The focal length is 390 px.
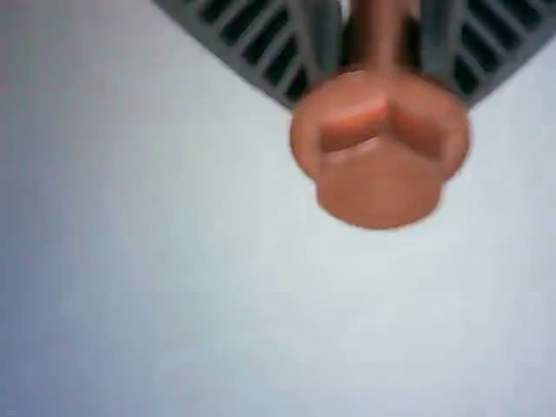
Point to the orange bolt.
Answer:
(380, 147)

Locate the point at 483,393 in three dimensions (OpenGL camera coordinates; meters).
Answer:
(0.151, -0.136, -0.289)

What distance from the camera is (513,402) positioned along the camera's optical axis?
28.8 cm

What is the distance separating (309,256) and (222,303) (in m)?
0.074

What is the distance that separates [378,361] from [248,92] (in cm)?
22.2

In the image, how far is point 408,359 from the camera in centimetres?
29.1

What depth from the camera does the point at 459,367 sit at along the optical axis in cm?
28.9

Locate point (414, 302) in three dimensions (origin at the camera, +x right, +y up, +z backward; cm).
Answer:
(10.1, -6.9, -29.0)

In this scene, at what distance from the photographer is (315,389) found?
0.293 meters

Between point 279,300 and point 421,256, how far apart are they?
0.361ft

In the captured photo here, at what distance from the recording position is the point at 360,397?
0.957 feet

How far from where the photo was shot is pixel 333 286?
29.2 cm

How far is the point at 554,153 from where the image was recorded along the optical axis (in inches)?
11.28

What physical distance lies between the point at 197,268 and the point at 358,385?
0.483ft

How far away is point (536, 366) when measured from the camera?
11.36 inches
